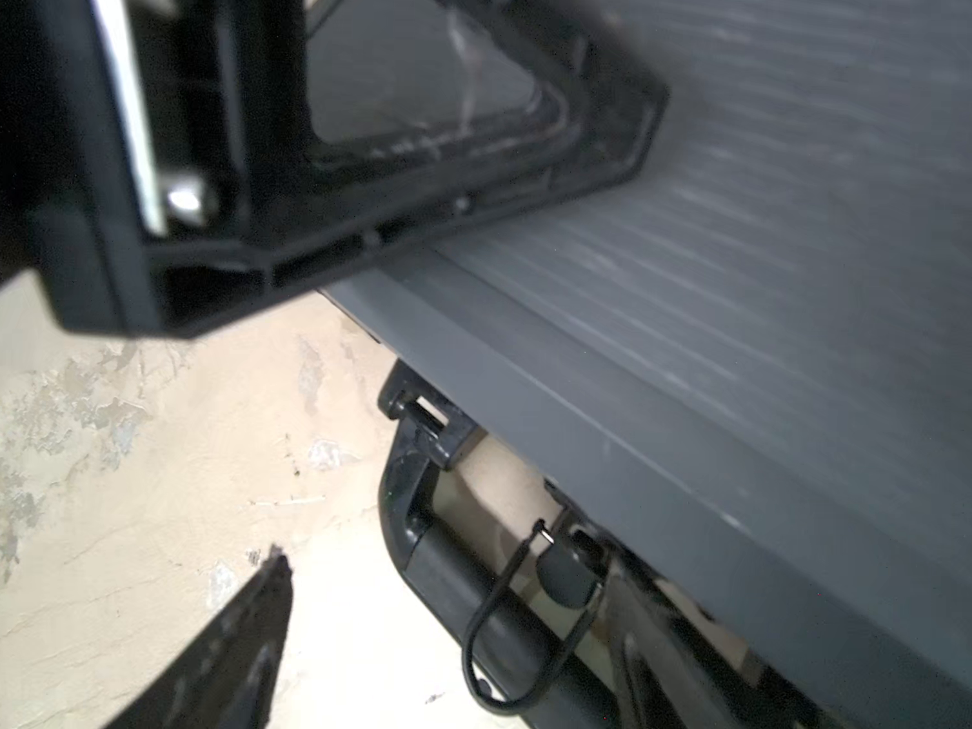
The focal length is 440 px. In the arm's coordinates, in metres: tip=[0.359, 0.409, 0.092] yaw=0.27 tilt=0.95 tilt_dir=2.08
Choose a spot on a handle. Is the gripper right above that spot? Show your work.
Handle: at (474, 606)
Going straight down, the gripper lands at: (498, 582)
Gap right in the picture ≈ -0.008 m
Gap up in the picture ≈ -0.007 m
Picture right, in the arm's axes = (cos(yaw), sin(yaw)) = (cos(0.27), sin(0.27)) = (0.964, 0.267)
Picture up, in the arm's axes = (-sin(yaw), cos(yaw)) = (-0.267, 0.964)
Move = gap right × picture right + gap up × picture up = -0.008 × (0.964, 0.267) + (-0.007) × (-0.267, 0.964) = (-0.006, -0.009) m
Target = tip + move = (0.359, 0.409) + (-0.006, -0.009) = (0.353, 0.400) m
Distance to move = √((-0.006)² + (-0.009)²) = 0.011 m
Lined up (within 0.02 m)? 0.011 < 0.02, so yes
